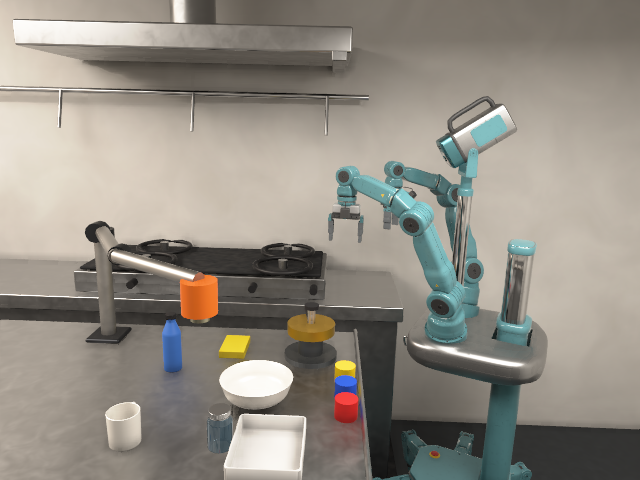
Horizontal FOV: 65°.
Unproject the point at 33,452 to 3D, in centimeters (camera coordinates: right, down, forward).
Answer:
(-72.3, 53.6, 127.0)

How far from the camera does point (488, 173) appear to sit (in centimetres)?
258.8

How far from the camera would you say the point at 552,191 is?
2.599m

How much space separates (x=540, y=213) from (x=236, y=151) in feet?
5.299

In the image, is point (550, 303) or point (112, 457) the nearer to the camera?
point (112, 457)

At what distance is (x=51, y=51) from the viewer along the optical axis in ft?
7.188

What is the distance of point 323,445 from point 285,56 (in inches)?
61.61

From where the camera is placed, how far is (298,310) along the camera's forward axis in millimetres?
2219

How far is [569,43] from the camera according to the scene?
2.430 m

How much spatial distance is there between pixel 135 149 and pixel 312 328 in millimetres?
1492

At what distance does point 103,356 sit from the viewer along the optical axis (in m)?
1.779

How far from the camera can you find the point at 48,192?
2.680 m

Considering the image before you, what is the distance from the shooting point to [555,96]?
2.489m

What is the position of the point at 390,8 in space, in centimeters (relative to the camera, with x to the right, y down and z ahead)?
(33.9, -111.2, 241.7)

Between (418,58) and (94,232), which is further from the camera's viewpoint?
(418,58)

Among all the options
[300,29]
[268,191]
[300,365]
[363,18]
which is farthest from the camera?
[268,191]

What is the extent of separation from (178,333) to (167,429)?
0.358 m

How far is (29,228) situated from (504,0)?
8.861ft

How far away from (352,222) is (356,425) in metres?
1.396

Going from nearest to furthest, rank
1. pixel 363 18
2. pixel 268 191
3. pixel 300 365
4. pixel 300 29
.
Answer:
pixel 300 365, pixel 300 29, pixel 363 18, pixel 268 191

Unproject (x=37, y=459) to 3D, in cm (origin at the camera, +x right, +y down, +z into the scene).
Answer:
(-69.9, 54.3, 124.5)

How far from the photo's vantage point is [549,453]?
8.765 ft

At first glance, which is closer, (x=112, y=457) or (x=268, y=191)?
(x=112, y=457)
